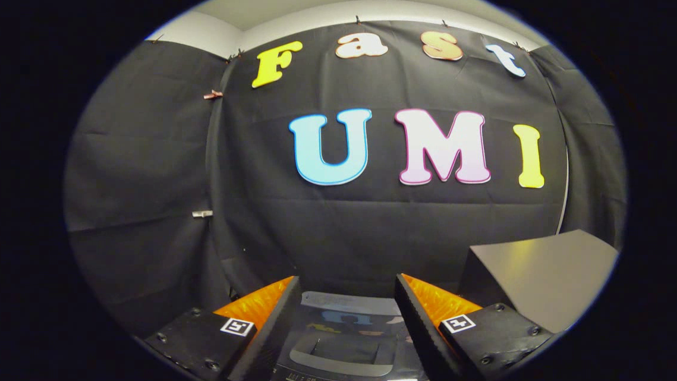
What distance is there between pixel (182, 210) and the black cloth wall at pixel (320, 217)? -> Estimated: 696 mm.
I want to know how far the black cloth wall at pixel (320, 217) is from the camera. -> The camera is 734 mm from the black cloth wall at pixel (320, 217).
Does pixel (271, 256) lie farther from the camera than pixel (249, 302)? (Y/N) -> Y
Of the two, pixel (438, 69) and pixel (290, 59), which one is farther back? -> Pixel (290, 59), by depth.
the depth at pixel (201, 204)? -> I'd say 822 mm.
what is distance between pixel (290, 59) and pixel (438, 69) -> Somewhere around 697 mm.
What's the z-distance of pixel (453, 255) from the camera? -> I'd estimate 603 mm.
